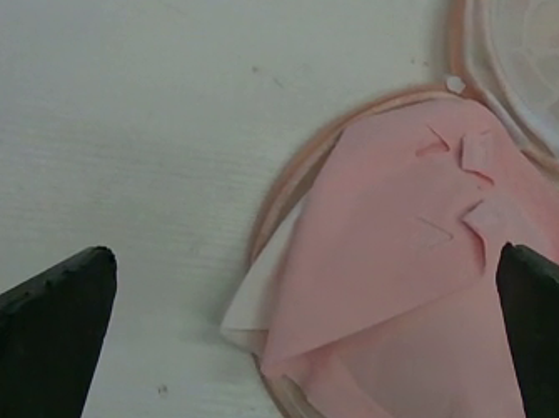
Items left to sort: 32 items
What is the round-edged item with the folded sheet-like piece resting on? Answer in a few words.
a pale, whitish surface
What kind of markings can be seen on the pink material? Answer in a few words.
small slits or cut flaps
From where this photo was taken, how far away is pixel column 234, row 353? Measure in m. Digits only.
0.30
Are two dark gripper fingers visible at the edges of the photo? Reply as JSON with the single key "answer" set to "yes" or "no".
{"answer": "yes"}
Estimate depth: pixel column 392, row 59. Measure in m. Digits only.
0.34
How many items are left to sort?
There are 32 items left to sort.
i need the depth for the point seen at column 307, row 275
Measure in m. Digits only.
0.27
